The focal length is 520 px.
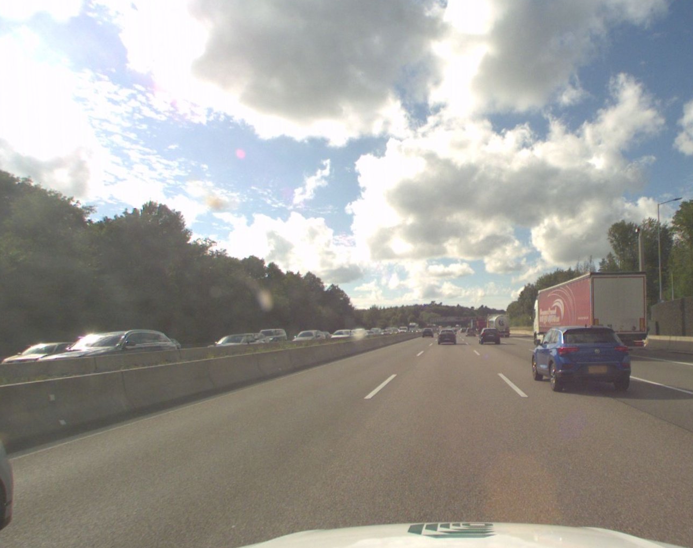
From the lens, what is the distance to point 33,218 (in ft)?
183

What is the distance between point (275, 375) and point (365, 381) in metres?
4.08

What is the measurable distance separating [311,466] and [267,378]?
11.9m

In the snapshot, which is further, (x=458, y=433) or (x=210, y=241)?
(x=210, y=241)

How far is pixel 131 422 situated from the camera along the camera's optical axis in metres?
9.47

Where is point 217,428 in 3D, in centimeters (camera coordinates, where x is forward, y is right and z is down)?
(845, -195, 240)

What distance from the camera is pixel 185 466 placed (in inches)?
241

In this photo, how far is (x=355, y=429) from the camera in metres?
7.97

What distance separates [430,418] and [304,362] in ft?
47.0

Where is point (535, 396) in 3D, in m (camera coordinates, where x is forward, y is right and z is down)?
(10.56, 4.08, 2.60)

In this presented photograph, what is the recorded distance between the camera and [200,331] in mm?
76822

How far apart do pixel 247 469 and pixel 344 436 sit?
6.12 feet

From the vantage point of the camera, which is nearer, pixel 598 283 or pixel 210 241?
pixel 598 283

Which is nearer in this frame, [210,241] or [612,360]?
[612,360]

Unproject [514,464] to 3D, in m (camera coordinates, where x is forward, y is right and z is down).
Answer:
(5.41, 1.87, 2.08)

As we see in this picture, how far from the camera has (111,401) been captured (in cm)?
1031

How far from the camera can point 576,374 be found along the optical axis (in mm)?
9756

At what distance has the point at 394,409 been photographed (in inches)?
381

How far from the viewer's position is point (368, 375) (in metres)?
17.2

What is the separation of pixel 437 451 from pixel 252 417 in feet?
14.2

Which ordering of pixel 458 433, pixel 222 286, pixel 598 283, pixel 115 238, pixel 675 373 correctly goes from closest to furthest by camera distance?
pixel 458 433 → pixel 675 373 → pixel 598 283 → pixel 115 238 → pixel 222 286

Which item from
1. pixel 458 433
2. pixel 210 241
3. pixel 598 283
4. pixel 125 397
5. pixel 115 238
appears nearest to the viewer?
pixel 458 433

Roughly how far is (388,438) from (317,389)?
6.59m
